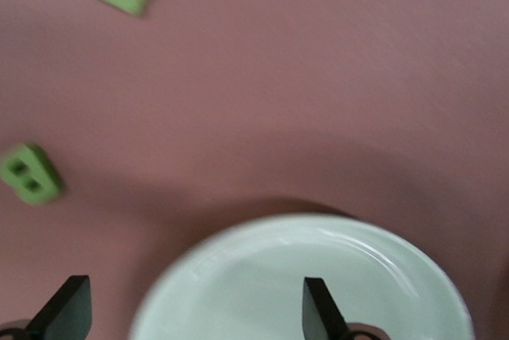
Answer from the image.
**What forward distance along the tool axis separates the fingertips from the pale green plate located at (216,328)? (in cm) No need to be exact.**
8 centimeters

**Is the gripper lined up with the pale green plate to within 4 centimeters?**
No

